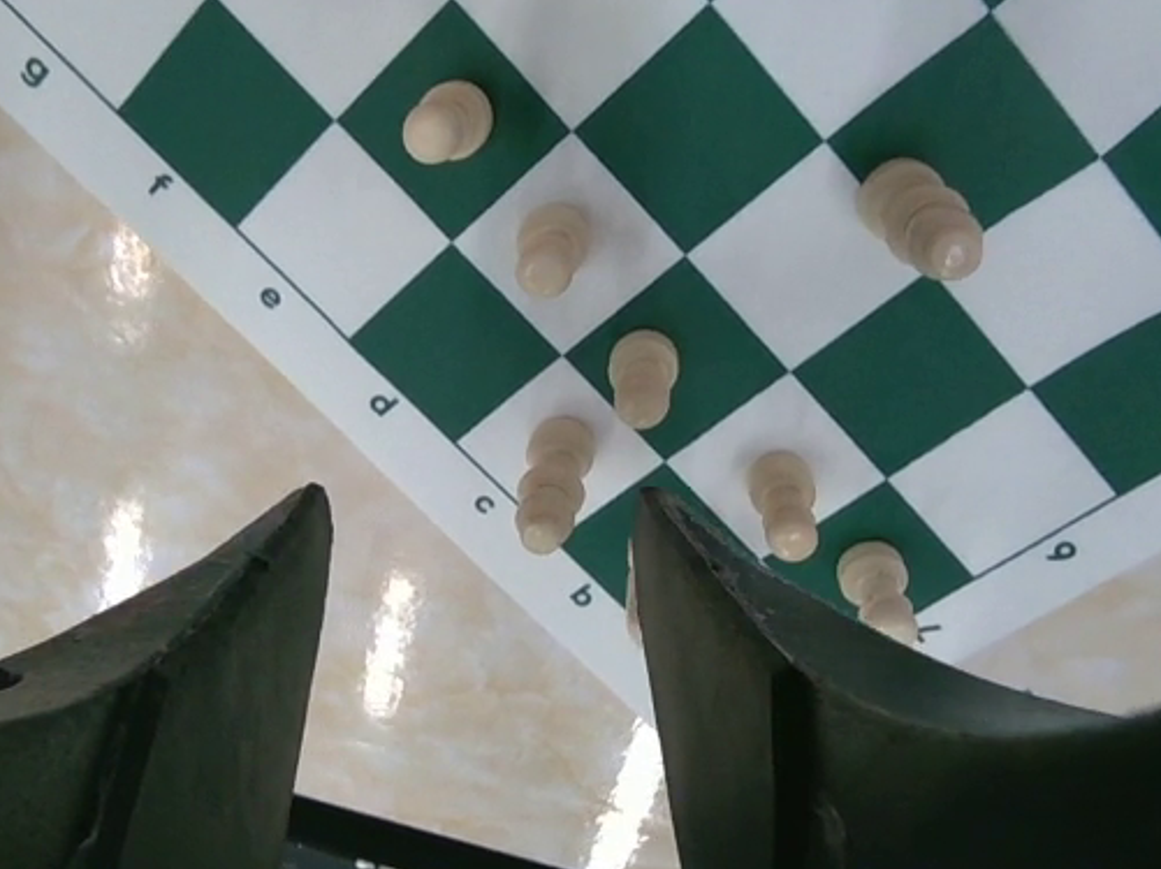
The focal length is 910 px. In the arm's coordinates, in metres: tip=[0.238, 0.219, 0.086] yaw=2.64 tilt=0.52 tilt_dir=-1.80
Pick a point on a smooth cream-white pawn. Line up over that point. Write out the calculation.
Smooth cream-white pawn: at (559, 450)
Where the gripper would land: (534, 356)
Offset right in the picture ≈ 0.007 m
Offset up in the picture ≈ -0.019 m
Picture right, in the arm's axes = (cos(yaw), sin(yaw)) = (cos(2.64), sin(2.64)) = (-0.877, 0.481)
Picture up, in the arm's axes = (-sin(yaw), cos(yaw)) = (-0.481, -0.877)
Move = offset right · picture right + offset up · picture up = 0.007 · (-0.877, 0.481) + (-0.019) · (-0.481, -0.877) = (0.003, 0.020) m
Goal = tip + move = (0.238, 0.219) + (0.003, 0.020) = (0.241, 0.239) m
Distance to move = √(0.003² + 0.020²) = 0.02022 m
Lined up before moving (within 0.02 m)? 0.02022 ≥ 0.02, so no
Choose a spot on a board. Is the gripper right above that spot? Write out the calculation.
Board: at (1002, 3)
Where the gripper would land: (534, 356)
Offset right in the picture ≈ 0.089 m
Offset up in the picture ≈ 0.079 m
Picture right, in the arm's axes = (cos(yaw), sin(yaw)) = (cos(2.64), sin(2.64)) = (-0.877, 0.481)
Picture up, in the arm's axes = (-sin(yaw), cos(yaw)) = (-0.481, -0.877)
Move = offset right · picture right + offset up · picture up = 0.089 · (-0.877, 0.481) + 0.079 · (-0.481, -0.877) = (-0.116, -0.026) m
Goal = tip + move = (0.238, 0.219) + (-0.116, -0.026) = (0.122, 0.193) m
Distance to move = √((-0.116)² + (-0.026)²) = 0.119 m
Lined up (within 0.02 m)? 0.119 ≥ 0.02, so no
